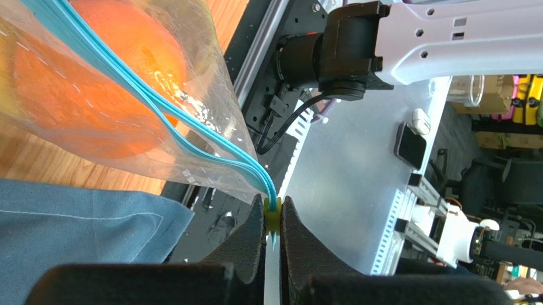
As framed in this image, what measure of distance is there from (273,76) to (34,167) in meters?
0.262

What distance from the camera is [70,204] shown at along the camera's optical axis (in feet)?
0.722

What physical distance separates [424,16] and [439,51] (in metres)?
0.034

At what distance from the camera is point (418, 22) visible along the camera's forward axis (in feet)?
0.883

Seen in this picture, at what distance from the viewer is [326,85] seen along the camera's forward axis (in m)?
0.341

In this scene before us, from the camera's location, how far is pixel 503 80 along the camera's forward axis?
10.448 feet

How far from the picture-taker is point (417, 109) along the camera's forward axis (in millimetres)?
702

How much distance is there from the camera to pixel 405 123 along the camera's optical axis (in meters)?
0.682

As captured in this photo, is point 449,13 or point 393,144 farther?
point 393,144

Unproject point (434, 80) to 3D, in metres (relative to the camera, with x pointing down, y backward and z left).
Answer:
(-0.170, -0.775, -0.387)

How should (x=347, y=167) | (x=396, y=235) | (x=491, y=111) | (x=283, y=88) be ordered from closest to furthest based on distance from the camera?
(x=283, y=88), (x=347, y=167), (x=396, y=235), (x=491, y=111)

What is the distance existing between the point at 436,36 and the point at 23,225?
1.026 ft

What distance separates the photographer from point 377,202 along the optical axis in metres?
0.656

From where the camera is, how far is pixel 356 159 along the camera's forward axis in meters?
0.578

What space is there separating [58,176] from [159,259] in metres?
0.107

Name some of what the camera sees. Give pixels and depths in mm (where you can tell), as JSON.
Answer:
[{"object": "blue zip strip", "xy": [176, 127]}, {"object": "yellow slider", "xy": [272, 210], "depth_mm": 128}]

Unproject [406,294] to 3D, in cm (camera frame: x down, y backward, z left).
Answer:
(1.4, -3.1, -1.3)

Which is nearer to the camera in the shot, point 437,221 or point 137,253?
point 137,253
